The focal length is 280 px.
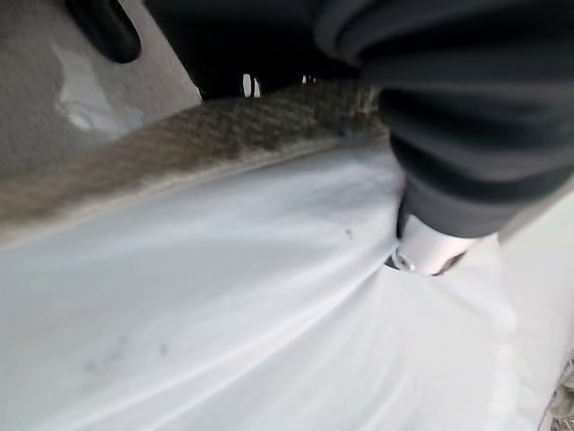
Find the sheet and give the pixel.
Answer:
[224,305]

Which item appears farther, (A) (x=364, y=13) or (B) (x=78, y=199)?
(B) (x=78, y=199)

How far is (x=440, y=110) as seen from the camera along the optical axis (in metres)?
0.077

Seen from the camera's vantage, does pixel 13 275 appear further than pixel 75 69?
No

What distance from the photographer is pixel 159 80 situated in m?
0.678

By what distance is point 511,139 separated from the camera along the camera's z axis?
88mm

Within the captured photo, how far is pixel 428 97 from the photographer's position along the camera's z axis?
77mm

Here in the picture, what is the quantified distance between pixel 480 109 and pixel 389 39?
4.3 centimetres

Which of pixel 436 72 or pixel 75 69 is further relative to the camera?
pixel 75 69

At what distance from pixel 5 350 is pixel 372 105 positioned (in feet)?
0.625

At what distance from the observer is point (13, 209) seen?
115mm

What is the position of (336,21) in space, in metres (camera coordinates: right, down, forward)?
(0.010, -0.050, 0.067)

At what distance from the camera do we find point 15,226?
0.116 m

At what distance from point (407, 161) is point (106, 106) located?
74.8cm

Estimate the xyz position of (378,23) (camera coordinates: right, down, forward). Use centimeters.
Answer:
(1.9, -4.6, 6.2)

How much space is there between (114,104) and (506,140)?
77.0 cm

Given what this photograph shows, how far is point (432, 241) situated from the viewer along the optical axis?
0.119 metres

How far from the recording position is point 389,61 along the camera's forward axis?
2.70 inches
